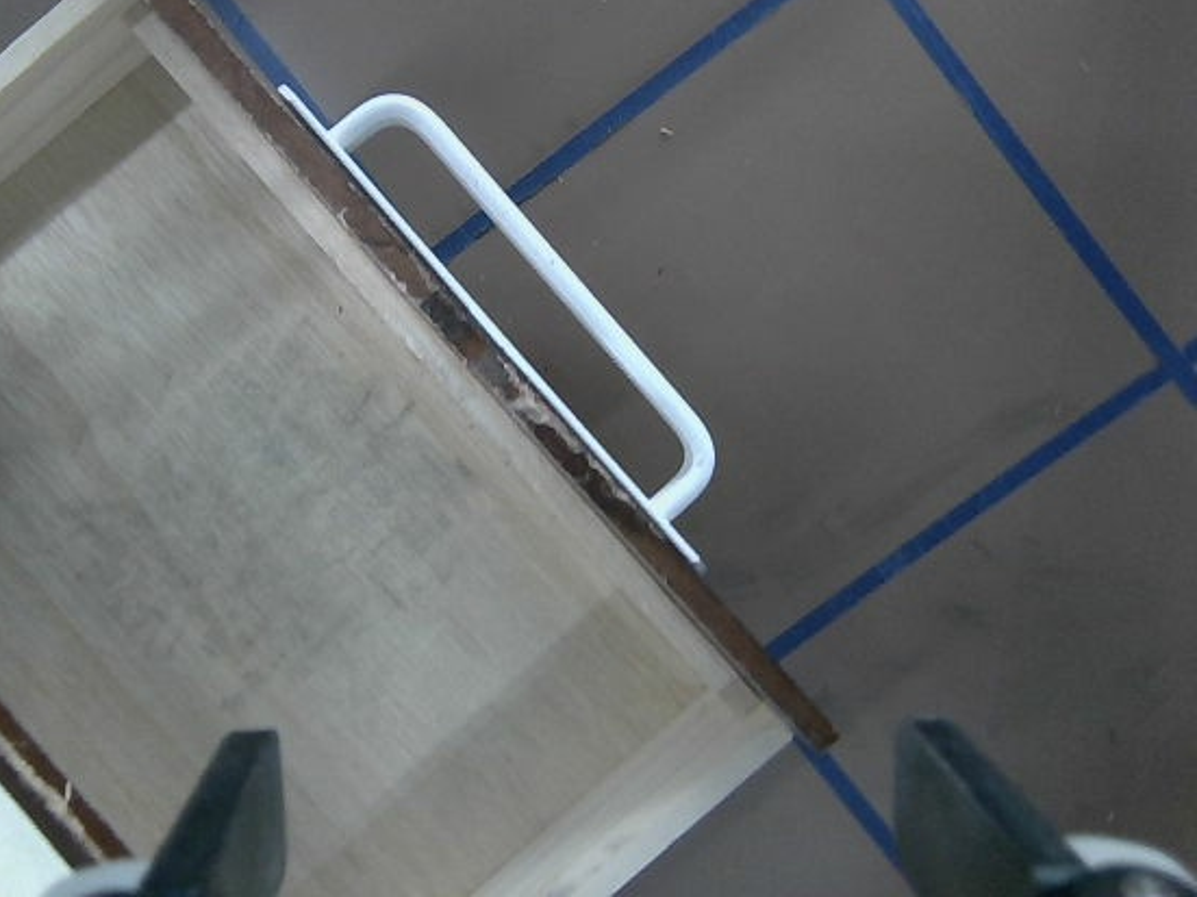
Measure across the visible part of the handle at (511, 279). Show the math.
True size ≈ 16.2 cm
Endpoints: (360, 105), (697, 494)
Size in the image = √((697 − 360)² + (494 − 105)²) = 515 px
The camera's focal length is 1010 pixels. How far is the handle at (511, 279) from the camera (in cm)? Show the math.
Depth = focal length × true size / size in the image = 1010 × 16.2 / 515 = 31.8 cm
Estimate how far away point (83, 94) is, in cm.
33.3
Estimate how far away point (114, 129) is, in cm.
34.6
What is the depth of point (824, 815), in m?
0.480
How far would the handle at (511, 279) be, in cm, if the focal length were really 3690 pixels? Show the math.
Depth = focal length × true size / size in the image = 3690 × 16.2 / 515 = 116.1 cm
